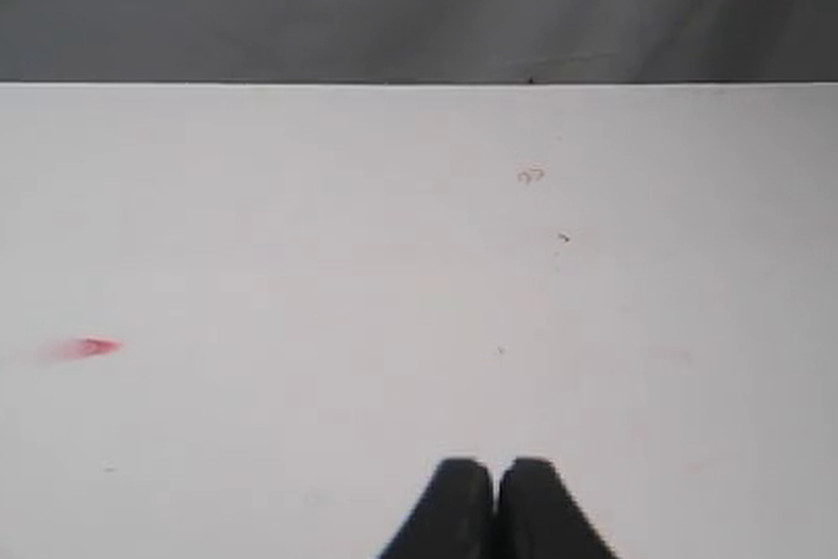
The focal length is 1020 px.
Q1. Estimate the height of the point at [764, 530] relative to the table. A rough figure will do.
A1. It's 0 cm up.

